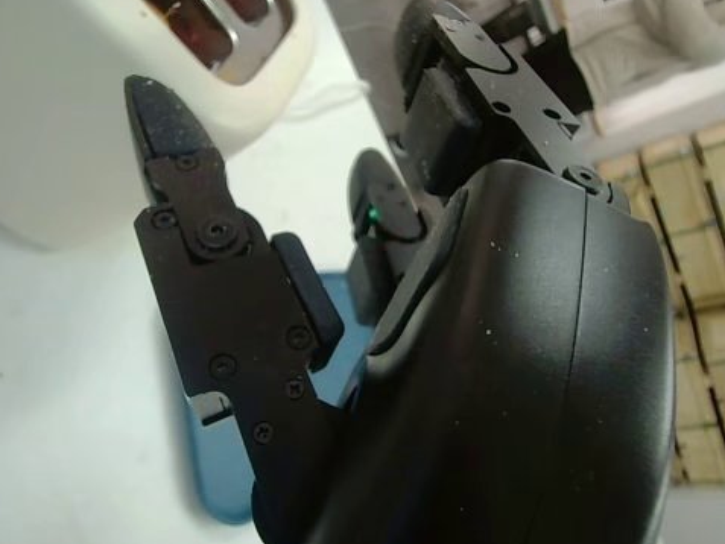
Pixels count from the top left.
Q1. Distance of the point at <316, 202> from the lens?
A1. 18 in, roughly.

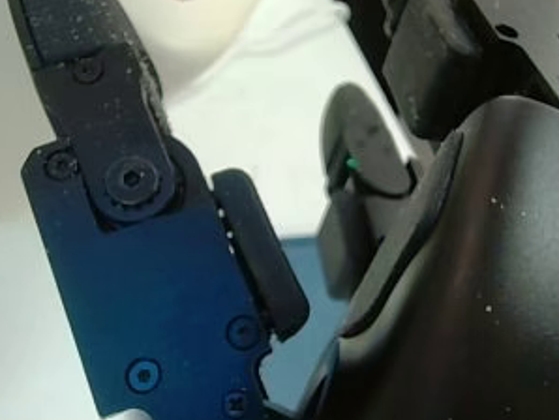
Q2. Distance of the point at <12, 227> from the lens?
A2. 11 in, roughly.

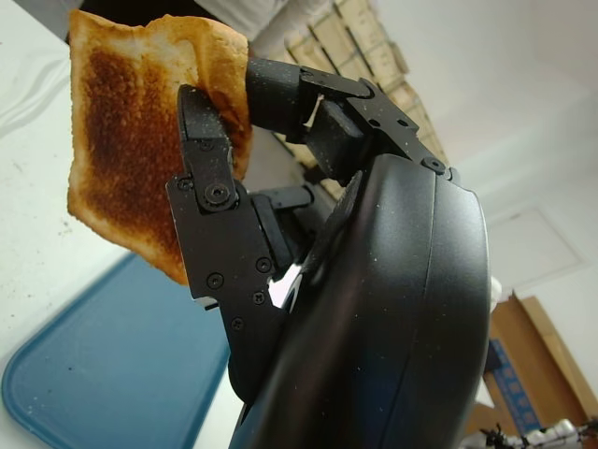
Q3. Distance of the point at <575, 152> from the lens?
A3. 119 in, roughly.

